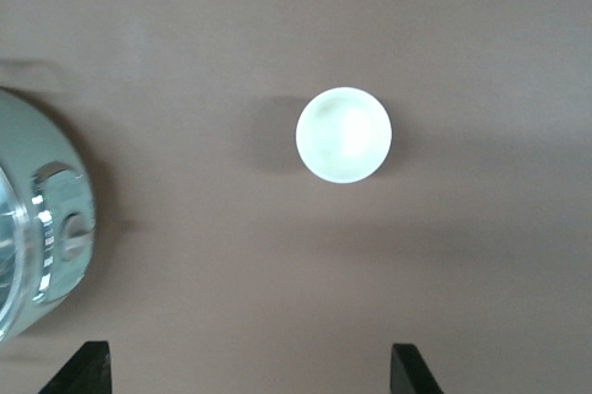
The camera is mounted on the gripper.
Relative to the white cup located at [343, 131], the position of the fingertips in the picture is lower.
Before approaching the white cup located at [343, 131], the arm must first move 6.4 cm to the right and 9.0 cm up.
